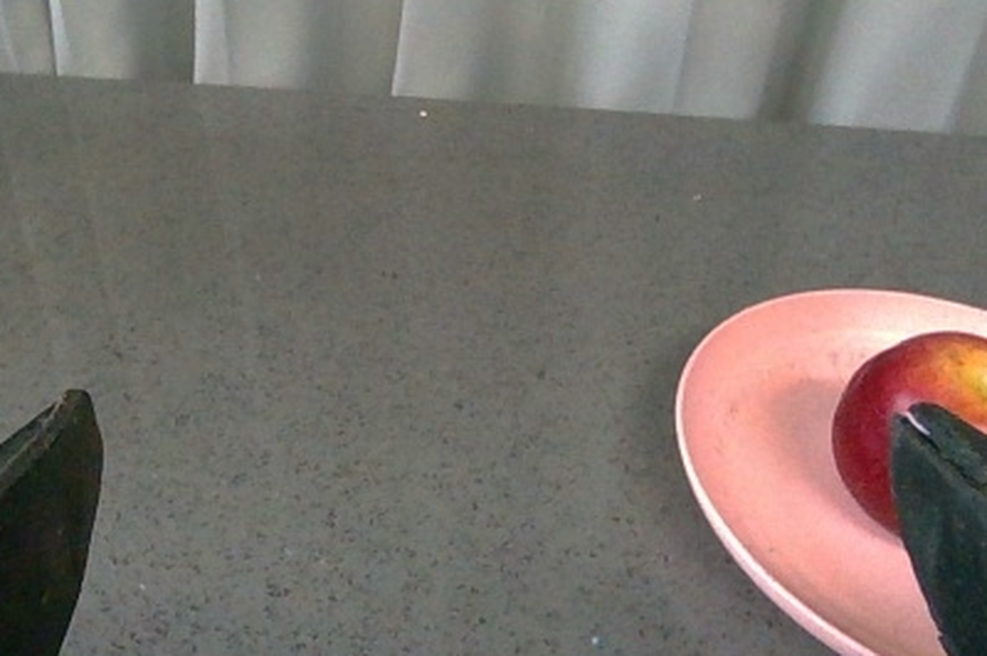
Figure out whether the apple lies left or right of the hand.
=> Right
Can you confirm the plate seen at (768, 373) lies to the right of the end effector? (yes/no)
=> Yes
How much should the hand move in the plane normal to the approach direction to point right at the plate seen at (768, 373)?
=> 16.8 centimetres right, 22.3 centimetres down
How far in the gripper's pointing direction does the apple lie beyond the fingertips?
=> 20.9 centimetres
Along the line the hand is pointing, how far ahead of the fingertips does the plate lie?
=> 29.0 centimetres
